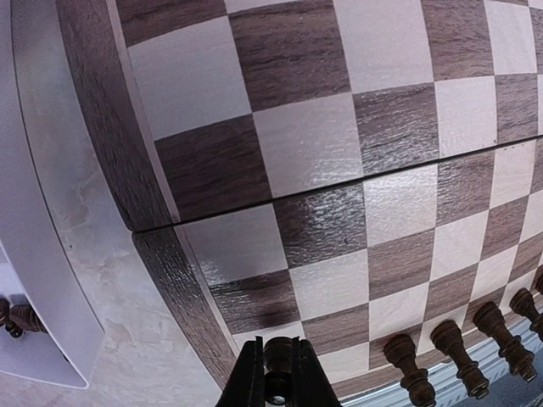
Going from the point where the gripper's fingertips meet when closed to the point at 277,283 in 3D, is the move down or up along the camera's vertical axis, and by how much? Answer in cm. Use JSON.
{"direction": "up", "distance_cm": 2.1}

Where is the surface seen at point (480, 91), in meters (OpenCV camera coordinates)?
(0.077, -0.041, 0.087)

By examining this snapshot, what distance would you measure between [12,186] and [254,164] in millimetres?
100

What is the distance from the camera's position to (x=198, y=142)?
8.6cm

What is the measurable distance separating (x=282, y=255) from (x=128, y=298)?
0.09 meters

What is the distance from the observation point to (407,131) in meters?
0.09

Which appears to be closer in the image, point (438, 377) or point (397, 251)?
point (397, 251)

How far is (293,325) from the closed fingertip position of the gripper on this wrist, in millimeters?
29

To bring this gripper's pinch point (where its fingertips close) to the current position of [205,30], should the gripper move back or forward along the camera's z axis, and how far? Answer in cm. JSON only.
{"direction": "back", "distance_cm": 2.1}

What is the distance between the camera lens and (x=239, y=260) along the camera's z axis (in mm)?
105

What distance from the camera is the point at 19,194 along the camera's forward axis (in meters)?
0.09

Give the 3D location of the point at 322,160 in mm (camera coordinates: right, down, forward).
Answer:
(16, -14, 93)

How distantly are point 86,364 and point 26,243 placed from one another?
0.07 metres

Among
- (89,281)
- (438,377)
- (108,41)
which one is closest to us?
(108,41)

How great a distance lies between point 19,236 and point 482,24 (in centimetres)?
19.6

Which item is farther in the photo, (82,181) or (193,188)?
(82,181)

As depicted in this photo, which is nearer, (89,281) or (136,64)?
(136,64)

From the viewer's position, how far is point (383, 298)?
122 mm

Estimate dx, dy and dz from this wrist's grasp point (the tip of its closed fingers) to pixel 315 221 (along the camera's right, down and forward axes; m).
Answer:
(0.013, -0.045, 0.007)

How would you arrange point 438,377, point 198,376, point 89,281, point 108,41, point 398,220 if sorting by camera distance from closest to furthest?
point 108,41
point 398,220
point 89,281
point 198,376
point 438,377

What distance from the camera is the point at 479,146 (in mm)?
96

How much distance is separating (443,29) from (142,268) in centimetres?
15.9

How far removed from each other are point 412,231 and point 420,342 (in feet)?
0.27

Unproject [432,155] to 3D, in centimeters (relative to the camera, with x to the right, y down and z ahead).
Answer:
(5.7, -1.7, 9.5)

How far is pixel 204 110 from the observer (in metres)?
0.08

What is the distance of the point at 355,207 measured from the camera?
10.1 centimetres

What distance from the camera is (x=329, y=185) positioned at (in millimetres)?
96
